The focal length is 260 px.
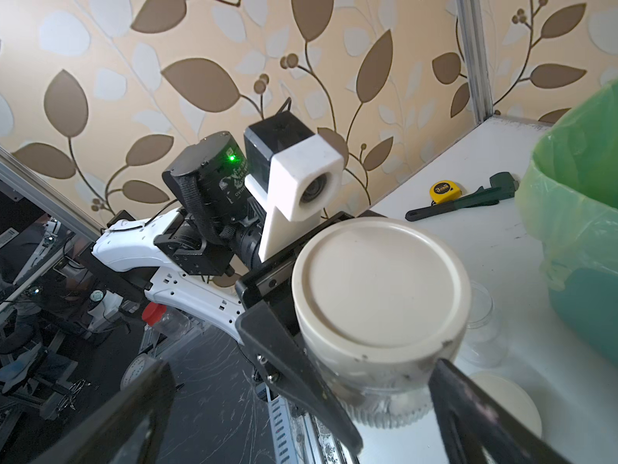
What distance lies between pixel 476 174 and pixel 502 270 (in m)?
0.260

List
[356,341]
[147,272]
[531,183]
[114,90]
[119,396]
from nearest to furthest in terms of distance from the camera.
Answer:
1. [119,396]
2. [356,341]
3. [531,183]
4. [147,272]
5. [114,90]

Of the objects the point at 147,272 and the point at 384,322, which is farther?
the point at 147,272

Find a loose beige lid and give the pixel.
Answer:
(506,406)

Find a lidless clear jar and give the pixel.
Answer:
[482, 321]

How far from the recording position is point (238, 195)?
0.226m

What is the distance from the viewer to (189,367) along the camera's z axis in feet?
2.378

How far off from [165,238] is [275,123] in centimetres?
22.5

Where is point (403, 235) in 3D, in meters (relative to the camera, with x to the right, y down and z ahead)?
(0.052, 0.002, 0.145)

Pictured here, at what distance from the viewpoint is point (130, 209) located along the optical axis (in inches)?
25.19

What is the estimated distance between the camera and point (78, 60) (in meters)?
0.485

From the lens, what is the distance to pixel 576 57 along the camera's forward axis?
1.723 feet

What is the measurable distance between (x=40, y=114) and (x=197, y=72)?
0.329 m

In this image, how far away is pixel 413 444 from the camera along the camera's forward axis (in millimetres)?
383

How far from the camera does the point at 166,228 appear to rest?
1.022 feet

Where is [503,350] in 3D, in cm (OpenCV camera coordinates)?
(27.6, 15.8, 38.5)

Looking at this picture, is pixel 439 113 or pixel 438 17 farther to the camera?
pixel 439 113

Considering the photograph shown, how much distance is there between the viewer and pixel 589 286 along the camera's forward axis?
282mm

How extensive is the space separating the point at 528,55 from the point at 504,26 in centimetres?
8.5
